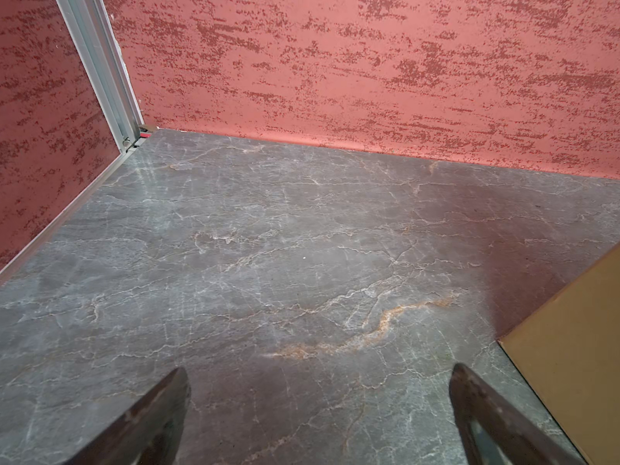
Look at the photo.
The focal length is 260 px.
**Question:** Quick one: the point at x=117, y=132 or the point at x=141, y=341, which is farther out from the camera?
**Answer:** point at x=117, y=132

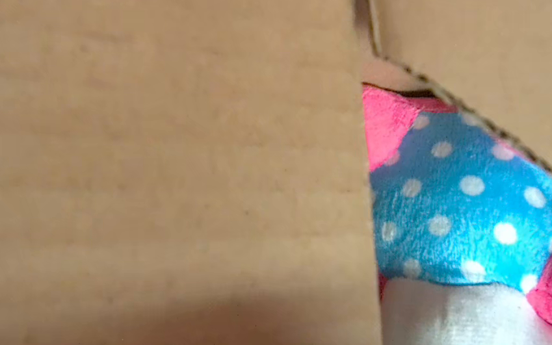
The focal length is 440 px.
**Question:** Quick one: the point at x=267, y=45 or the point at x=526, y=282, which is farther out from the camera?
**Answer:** point at x=526, y=282

